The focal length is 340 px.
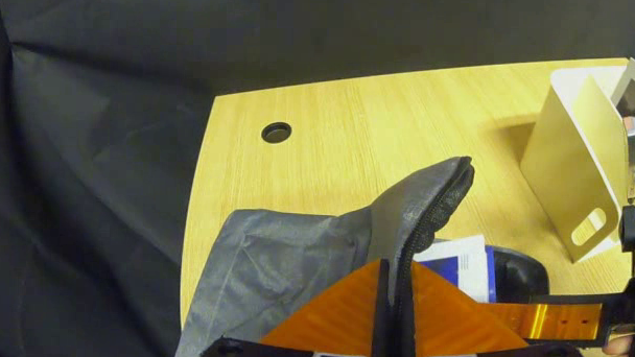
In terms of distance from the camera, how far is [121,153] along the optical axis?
73.4 centimetres

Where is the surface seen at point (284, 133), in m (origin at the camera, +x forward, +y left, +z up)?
(0.616, 0.063, 0.094)

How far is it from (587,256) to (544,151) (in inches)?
7.72

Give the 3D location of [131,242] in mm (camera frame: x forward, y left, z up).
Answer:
(919, 591, -246)

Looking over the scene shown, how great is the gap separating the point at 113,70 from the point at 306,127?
1.431 feet

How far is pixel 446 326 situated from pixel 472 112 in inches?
23.37

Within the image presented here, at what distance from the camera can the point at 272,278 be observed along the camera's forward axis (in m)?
0.39

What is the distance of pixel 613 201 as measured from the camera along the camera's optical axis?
0.27 metres

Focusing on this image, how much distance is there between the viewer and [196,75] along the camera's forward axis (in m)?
0.63

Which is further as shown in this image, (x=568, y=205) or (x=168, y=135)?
(x=168, y=135)

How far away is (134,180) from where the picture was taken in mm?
805

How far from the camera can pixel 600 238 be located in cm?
31.1

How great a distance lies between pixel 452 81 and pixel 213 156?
52.2cm

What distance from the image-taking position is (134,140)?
28.37 inches

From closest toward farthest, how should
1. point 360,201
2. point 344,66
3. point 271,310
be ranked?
point 271,310 → point 360,201 → point 344,66

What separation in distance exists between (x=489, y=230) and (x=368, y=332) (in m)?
0.42

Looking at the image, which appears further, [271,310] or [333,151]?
[333,151]

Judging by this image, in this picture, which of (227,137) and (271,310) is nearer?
(271,310)

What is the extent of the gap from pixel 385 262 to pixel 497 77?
2.260 feet

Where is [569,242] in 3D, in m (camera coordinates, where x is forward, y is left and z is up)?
(0.378, -0.353, -0.124)

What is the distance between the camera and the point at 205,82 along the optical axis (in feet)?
2.12

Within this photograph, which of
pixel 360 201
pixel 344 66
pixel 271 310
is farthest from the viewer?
pixel 344 66

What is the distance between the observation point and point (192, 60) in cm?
59.0
